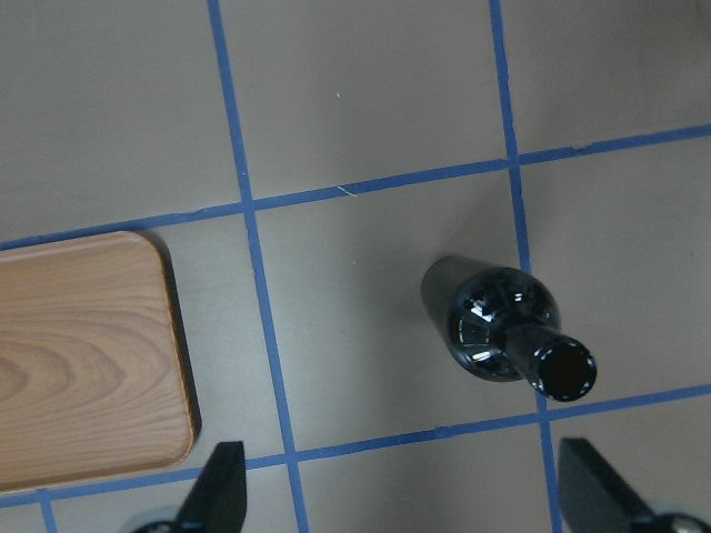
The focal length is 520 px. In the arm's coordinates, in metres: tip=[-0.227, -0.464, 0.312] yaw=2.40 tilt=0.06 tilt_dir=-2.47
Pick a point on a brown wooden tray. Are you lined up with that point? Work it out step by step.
Brown wooden tray: pixel (97, 404)
Spot straight below the gripper: (371, 313)
Gap right in the picture ~ -0.260 m
Gap up in the picture ~ -0.080 m
Picture right, in the arm's axes = (cos(yaw), sin(yaw)) = (cos(2.40), sin(2.40)) = (-0.737, 0.675)
Picture up, in the arm's axes = (-sin(yaw), cos(yaw)) = (-0.675, -0.737)
Move = gap right * picture right + gap up * picture up = -0.260 * (-0.737, 0.675) + (-0.080) * (-0.675, -0.737) = (0.246, -0.117) m
New position = tip + move = (-0.227, -0.464) + (0.246, -0.117) = (0.019, -0.581) m
Length of the move = sqrt(0.246**2 + (-0.117)**2) = 0.272 m
Lined up (within 0.02 m)? 0.272 >= 0.02, so no
